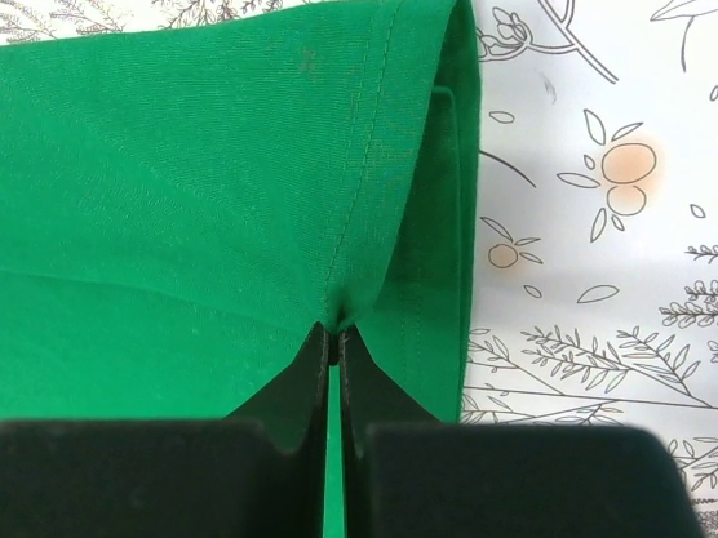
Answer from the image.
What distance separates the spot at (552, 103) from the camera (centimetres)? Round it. about 14 cm
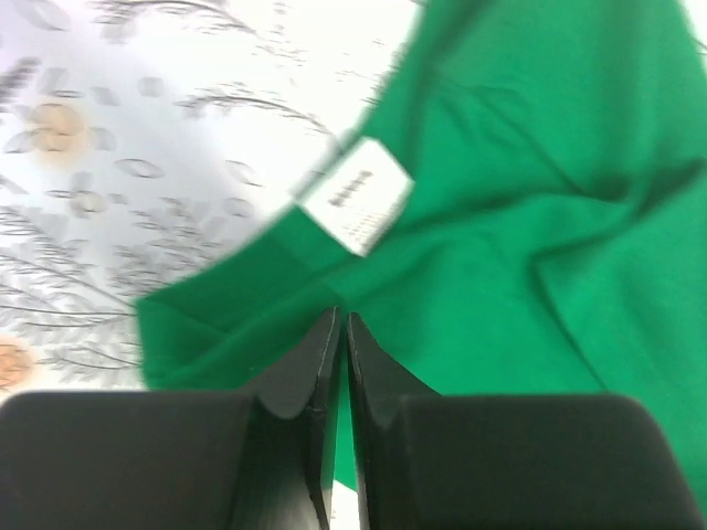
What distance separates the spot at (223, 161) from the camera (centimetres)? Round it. about 14 cm
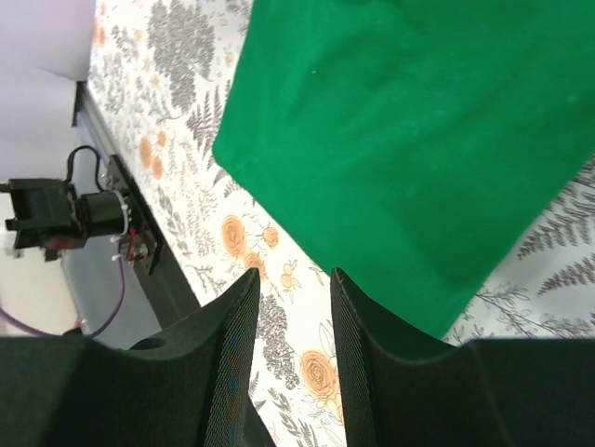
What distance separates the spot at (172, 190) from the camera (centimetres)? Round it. about 43 cm
